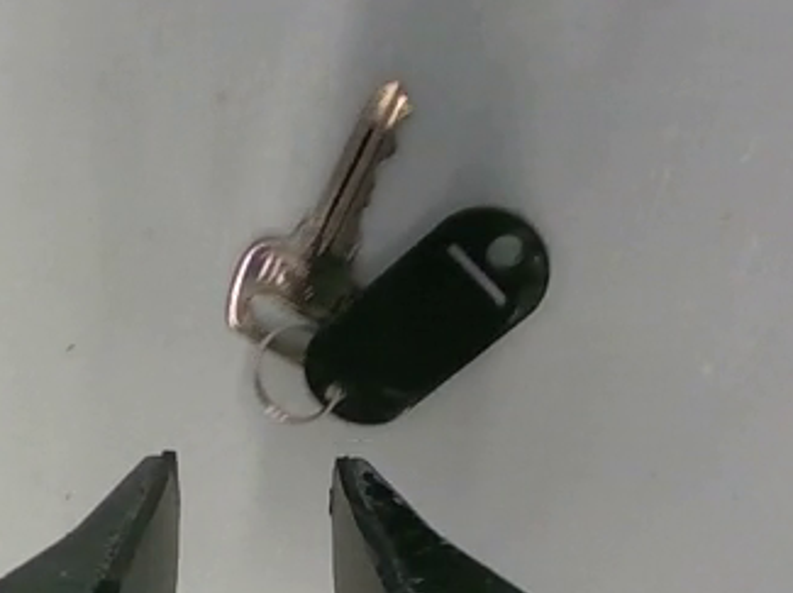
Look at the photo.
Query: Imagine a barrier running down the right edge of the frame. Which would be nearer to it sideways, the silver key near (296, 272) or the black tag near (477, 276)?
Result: The black tag.
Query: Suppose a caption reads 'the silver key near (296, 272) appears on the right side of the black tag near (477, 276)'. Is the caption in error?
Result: Yes.
